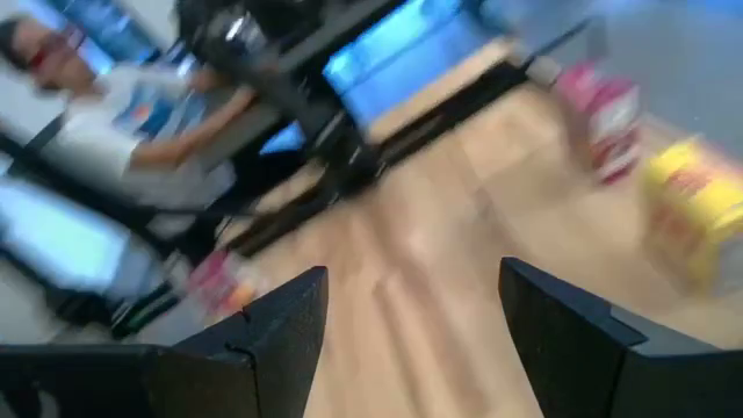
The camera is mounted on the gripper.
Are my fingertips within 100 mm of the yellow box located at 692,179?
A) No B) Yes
A
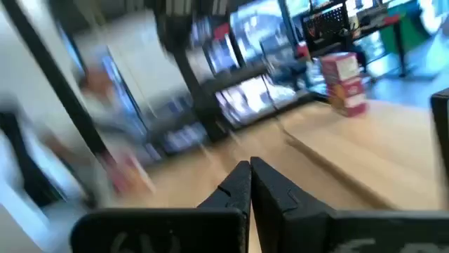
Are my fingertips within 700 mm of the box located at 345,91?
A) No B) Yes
B
